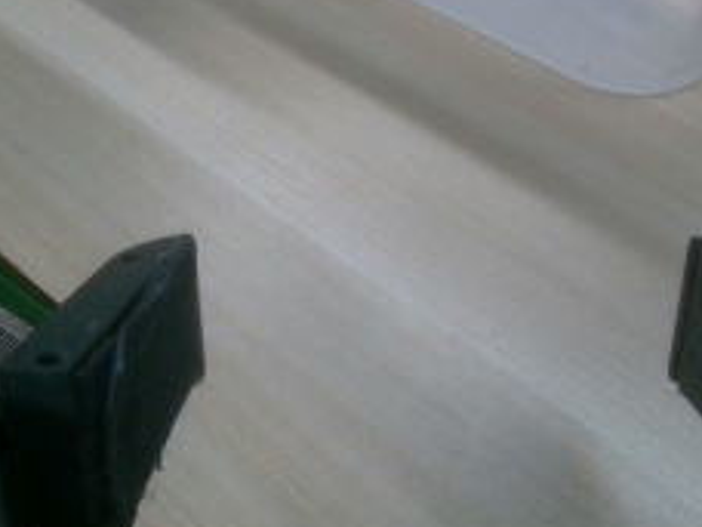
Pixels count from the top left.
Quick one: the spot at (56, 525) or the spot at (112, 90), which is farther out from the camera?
the spot at (112, 90)
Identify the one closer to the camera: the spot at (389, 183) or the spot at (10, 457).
the spot at (10, 457)
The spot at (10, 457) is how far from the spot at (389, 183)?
0.113 m
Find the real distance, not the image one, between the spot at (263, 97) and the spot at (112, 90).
0.042 m
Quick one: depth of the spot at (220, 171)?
0.168 m
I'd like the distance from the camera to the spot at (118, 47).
0.189 m
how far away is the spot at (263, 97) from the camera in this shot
0.178 m
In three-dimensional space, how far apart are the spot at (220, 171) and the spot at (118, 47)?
0.054 m
